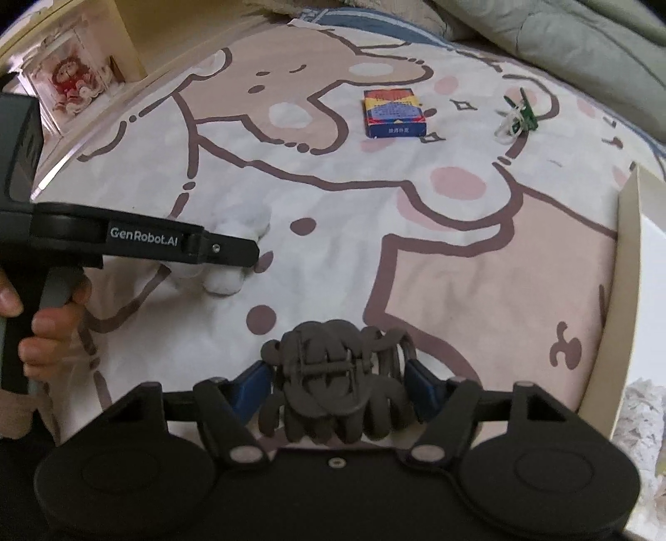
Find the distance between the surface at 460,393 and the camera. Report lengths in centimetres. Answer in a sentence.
I'd estimate 8.3 centimeters.
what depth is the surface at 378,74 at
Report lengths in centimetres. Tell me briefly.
35.7 centimeters from the camera.
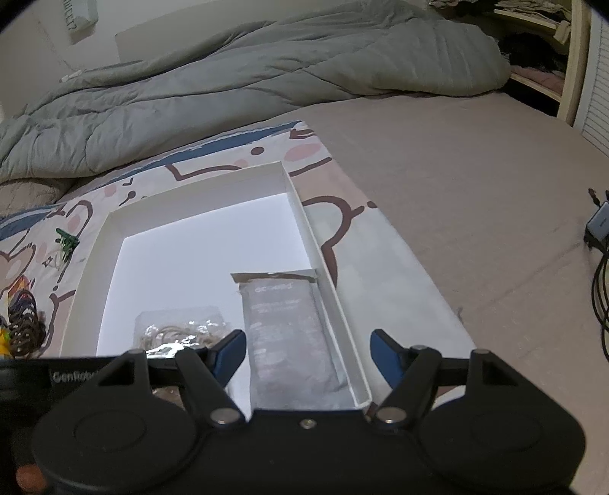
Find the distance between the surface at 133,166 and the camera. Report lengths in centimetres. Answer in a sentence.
I'd estimate 57.5 centimeters.
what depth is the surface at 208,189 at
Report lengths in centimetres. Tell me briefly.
35.8 centimeters from the camera.
